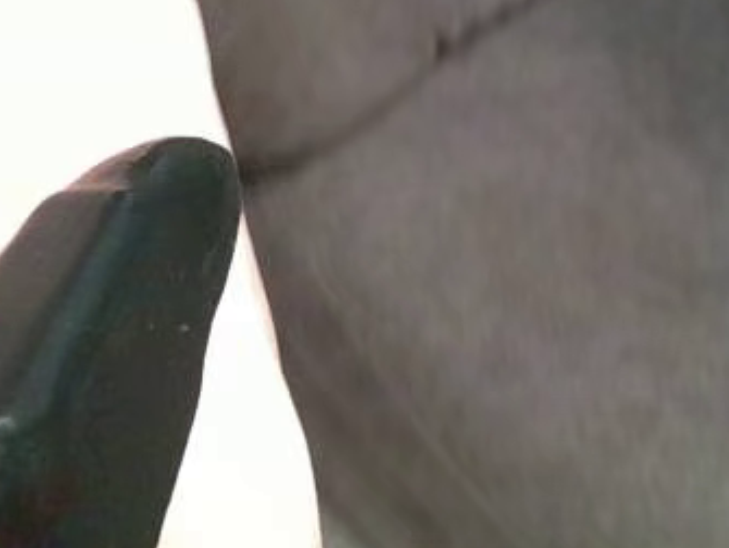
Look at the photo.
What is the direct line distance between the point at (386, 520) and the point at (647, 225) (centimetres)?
23.7cm

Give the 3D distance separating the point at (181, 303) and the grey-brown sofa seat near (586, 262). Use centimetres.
39.6cm

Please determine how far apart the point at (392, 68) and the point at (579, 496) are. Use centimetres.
22.9cm

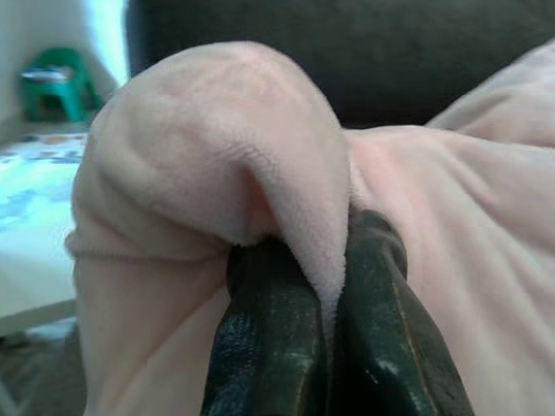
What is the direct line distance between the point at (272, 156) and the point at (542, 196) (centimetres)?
9.1cm

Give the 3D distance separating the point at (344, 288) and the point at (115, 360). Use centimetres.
7.7cm

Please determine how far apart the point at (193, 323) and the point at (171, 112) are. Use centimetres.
5.8cm

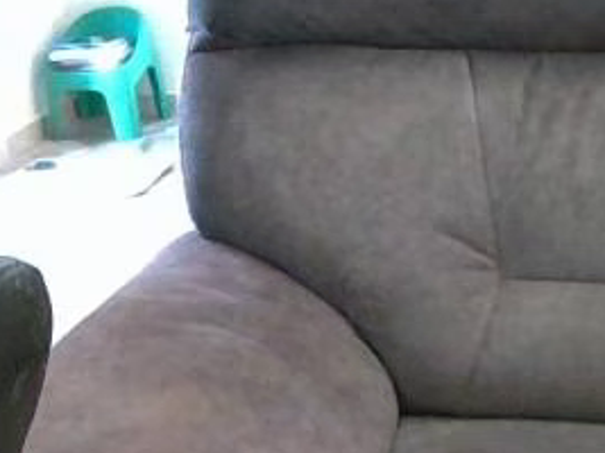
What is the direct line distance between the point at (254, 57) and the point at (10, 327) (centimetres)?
78.3cm

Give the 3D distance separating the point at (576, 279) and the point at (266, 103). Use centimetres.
30.6cm

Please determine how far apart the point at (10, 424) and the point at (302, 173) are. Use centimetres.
72.9cm

